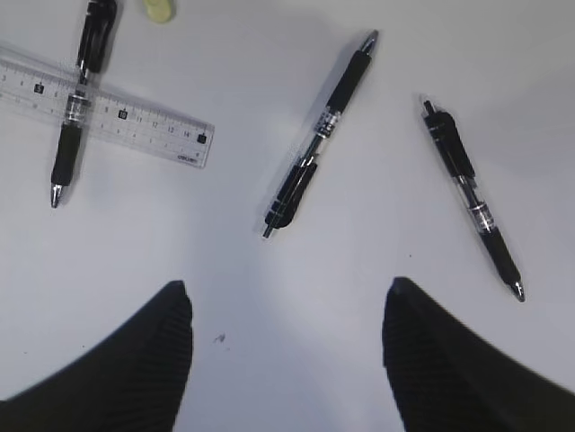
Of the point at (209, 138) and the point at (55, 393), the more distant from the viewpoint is the point at (209, 138).
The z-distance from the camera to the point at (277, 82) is 283 mm.
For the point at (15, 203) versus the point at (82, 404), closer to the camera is the point at (82, 404).
